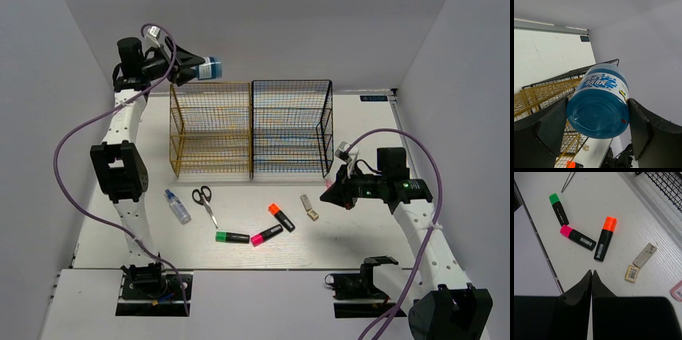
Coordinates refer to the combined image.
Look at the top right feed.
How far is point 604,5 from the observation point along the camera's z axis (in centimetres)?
51.4

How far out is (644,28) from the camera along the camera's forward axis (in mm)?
782

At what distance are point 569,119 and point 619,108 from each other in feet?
0.170

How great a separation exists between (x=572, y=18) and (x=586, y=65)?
26.8 centimetres

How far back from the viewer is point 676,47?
748 millimetres

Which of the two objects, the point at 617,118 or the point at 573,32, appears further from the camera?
the point at 573,32

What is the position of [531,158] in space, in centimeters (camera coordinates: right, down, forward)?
(-3.6, 4.1, 7.5)

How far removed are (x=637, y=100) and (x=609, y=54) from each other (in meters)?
0.362

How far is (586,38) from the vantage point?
83.5 cm

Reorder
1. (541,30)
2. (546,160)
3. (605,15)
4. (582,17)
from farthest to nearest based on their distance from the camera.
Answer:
(605,15)
(582,17)
(541,30)
(546,160)

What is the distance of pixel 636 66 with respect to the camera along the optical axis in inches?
34.00

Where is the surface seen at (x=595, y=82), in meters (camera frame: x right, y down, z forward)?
(-0.002, -0.002, 0.133)

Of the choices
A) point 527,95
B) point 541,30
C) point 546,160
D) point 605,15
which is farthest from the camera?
point 605,15

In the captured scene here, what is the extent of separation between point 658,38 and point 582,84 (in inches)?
30.38

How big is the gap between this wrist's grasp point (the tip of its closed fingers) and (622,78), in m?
0.041

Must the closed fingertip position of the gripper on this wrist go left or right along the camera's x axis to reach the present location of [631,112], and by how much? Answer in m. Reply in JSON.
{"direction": "right", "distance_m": 0.030}

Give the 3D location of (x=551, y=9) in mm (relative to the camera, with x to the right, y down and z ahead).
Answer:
(-145, -232, 430)

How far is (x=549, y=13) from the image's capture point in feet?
1.512

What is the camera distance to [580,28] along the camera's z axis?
2.591ft

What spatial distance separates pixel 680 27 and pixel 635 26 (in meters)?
0.239

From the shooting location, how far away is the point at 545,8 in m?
0.414

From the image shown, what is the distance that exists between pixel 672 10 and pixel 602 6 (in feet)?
1.407

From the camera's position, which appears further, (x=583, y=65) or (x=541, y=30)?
(x=583, y=65)

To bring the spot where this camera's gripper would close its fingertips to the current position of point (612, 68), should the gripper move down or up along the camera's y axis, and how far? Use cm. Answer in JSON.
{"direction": "up", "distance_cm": 3.7}

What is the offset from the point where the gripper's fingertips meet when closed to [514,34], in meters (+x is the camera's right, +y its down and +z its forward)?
(-0.245, -0.164, 0.259)

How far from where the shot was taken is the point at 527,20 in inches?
18.45

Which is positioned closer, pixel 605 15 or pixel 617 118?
pixel 617 118
